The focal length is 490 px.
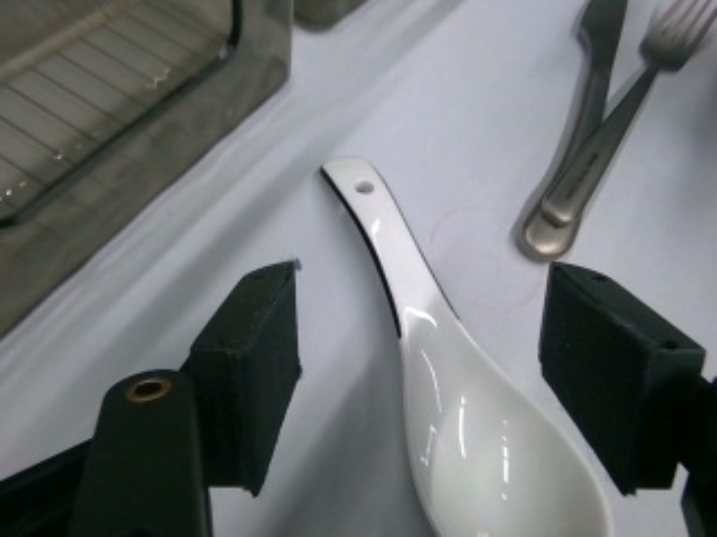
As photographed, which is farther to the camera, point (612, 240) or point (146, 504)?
point (612, 240)

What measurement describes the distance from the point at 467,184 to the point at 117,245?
0.117 metres

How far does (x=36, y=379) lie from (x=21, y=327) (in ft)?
0.050

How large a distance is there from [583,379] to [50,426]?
12.1 centimetres

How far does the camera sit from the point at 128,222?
5.71 inches

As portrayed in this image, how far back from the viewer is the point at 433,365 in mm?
131

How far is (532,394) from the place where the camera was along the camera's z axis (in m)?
0.138

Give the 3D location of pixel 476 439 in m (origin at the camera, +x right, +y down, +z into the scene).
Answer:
(0.026, 0.037, 0.105)

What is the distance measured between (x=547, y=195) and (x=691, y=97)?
11.9cm

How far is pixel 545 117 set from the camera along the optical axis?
0.200 meters

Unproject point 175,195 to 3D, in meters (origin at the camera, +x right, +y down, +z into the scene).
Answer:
(-0.057, -0.023, 0.155)

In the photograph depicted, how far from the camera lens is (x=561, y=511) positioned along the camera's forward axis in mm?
92

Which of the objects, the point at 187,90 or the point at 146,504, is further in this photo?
the point at 187,90

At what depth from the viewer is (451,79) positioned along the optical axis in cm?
20.2

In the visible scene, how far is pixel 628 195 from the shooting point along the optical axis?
186 millimetres

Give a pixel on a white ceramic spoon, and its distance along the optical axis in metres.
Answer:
(453, 392), 0.116 metres

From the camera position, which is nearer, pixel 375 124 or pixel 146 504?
pixel 146 504

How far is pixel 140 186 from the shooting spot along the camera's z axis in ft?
0.459
